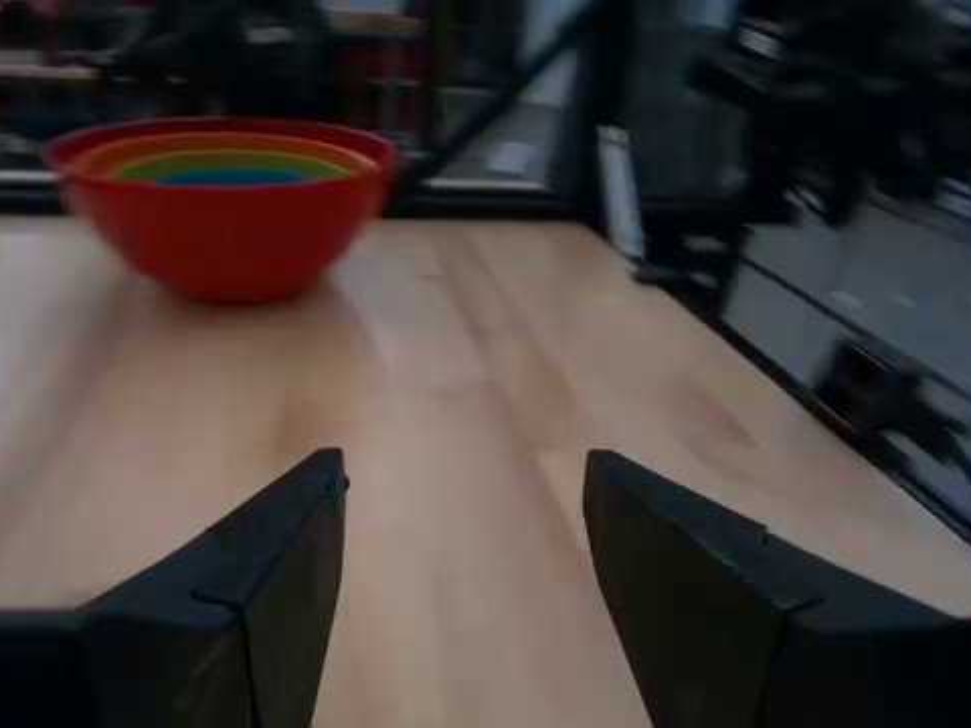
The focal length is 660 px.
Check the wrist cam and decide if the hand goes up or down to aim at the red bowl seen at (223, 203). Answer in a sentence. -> In image space, the end effector points at the red bowl after moving up.
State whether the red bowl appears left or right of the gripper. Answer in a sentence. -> Aligning the TCP with the red bowl requires a shift to the left.
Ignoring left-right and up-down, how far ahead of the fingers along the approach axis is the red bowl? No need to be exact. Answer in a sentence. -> Ignoring sideways offset, the red bowl is ahead of the fingertips along the approach axis by 33 cm.
